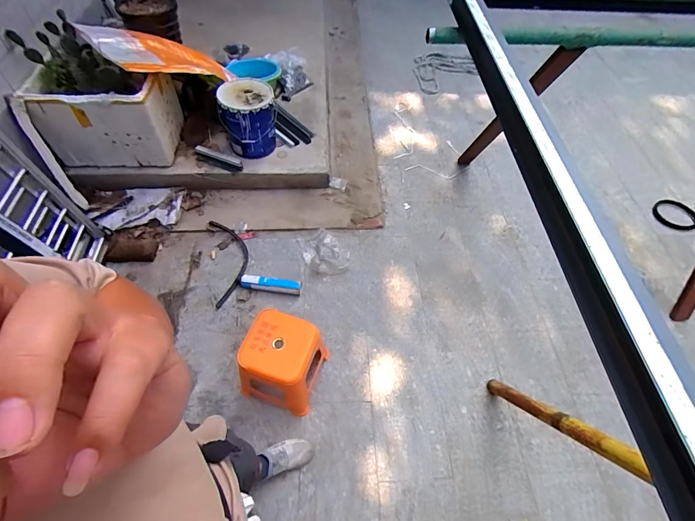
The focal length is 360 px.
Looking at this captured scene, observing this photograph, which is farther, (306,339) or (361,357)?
(361,357)

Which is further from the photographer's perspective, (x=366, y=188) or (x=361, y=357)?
(x=366, y=188)

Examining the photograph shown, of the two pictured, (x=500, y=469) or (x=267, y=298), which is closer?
(x=500, y=469)

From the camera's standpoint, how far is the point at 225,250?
1.976 metres

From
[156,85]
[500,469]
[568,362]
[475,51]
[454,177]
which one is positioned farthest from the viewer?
[454,177]

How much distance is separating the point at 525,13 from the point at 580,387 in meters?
1.538

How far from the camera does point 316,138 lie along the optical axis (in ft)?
7.500

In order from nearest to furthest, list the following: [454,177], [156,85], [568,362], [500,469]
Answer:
[500,469] → [568,362] → [156,85] → [454,177]

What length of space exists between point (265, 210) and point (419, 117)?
53.27 inches

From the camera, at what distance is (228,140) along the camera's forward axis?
2217 millimetres

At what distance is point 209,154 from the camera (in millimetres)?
2107

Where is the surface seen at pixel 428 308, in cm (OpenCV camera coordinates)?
(40.3, 23.7, 181.0)

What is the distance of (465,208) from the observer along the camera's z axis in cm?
223.4

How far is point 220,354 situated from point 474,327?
120.1cm

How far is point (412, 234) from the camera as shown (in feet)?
6.797

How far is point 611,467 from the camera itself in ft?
4.718

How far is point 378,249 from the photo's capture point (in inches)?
78.74

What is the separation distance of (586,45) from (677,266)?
1456mm

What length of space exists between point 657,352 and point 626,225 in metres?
2.115

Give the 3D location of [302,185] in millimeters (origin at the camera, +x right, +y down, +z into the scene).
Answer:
(-272, -452, 2177)

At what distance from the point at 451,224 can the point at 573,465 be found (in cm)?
127.9

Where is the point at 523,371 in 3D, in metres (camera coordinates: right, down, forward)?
(0.796, 0.503, 1.647)

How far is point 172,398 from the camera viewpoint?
0.205 meters
